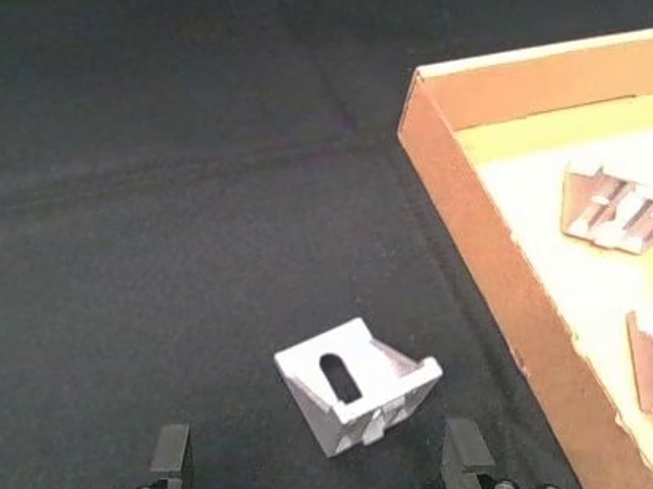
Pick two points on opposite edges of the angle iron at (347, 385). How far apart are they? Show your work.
True span ≈ 3.9 cm
Endpoints: (301, 408), (408, 355)
Span in pixels = sqrt((408 - 301)^2 + (408 - 355)^2) = 119 px
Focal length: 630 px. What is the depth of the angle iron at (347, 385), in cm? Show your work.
Depth = focal length * true span / span in pixels = 630 * 3.9 / 119 = 20.6 cm
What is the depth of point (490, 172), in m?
0.282
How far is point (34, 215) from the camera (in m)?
0.255
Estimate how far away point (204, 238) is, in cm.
25.3
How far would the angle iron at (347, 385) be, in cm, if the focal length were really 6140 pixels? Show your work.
Depth = focal length * true span / span in pixels = 6140 * 3.9 / 119 = 201.2 cm
